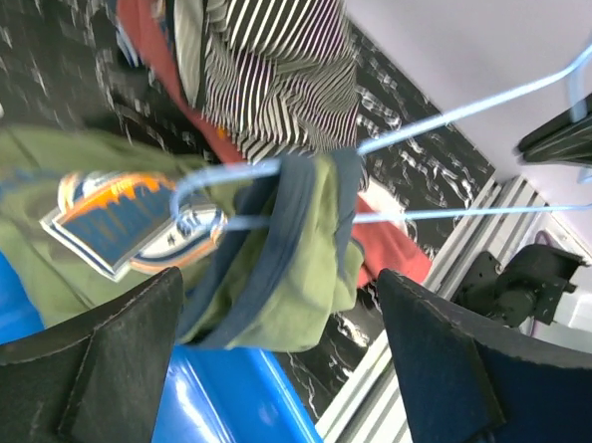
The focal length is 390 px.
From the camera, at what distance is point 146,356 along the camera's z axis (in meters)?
0.11

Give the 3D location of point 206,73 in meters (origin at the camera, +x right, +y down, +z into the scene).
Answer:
(-0.065, -0.109, 0.284)

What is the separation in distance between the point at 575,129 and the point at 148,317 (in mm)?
278

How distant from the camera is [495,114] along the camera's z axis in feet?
2.26

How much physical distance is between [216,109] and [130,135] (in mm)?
201

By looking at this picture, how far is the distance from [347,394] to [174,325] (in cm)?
36.9

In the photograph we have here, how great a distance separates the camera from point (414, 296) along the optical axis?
114 mm

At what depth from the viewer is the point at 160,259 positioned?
29.5cm

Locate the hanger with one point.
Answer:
(446, 116)

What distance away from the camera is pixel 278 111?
0.43 m

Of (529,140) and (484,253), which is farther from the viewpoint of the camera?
(484,253)

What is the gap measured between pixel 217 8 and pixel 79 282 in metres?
0.23

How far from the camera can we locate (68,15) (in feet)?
1.63

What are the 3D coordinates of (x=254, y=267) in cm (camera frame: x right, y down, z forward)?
(-2.3, 2.5, 21.2)

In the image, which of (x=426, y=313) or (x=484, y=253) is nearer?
(x=426, y=313)

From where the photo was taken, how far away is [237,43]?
0.32 m

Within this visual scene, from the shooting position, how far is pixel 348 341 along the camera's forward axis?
0.47 m

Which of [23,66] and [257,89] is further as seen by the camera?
[23,66]
